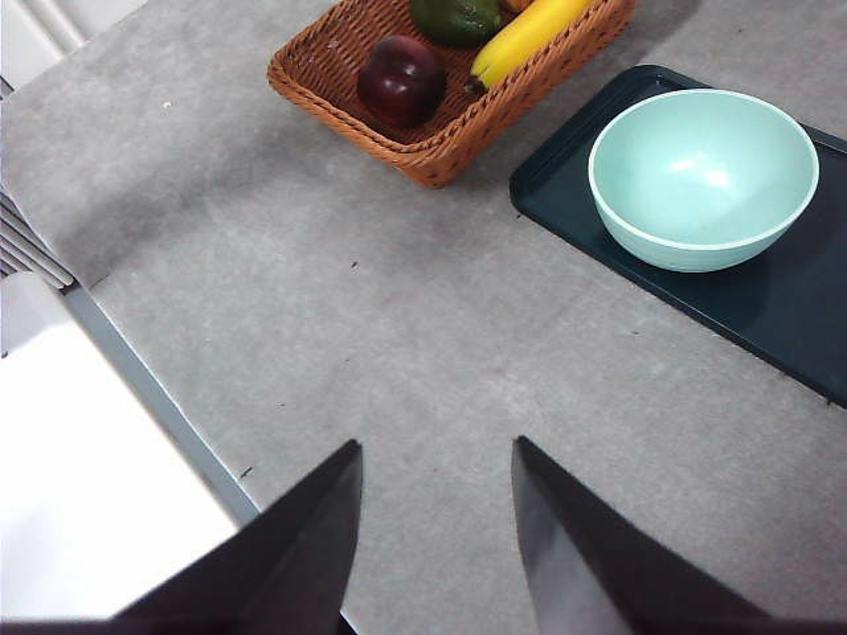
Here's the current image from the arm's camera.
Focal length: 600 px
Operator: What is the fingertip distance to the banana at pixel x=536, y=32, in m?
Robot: It's 0.391 m.
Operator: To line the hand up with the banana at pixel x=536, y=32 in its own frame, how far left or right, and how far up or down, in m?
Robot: To line the gripper up with the banana at pixel x=536, y=32 in its own frame, it should move 0.073 m to the right and 0.106 m up.
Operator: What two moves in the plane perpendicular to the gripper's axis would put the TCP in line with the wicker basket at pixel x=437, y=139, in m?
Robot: Move 0.002 m to the right and 0.039 m up.
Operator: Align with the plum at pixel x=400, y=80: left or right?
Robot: I'm going with left.
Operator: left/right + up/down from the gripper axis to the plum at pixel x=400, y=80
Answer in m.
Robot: The sideways and vertical offset from the gripper's axis to the plum at pixel x=400, y=80 is 0.024 m to the left and 0.075 m up.
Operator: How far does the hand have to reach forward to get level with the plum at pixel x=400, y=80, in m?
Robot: 0.361 m more.
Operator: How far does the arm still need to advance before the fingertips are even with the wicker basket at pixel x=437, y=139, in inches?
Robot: Around 11.5 in to go.
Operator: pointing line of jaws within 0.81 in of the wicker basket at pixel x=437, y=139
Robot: No.
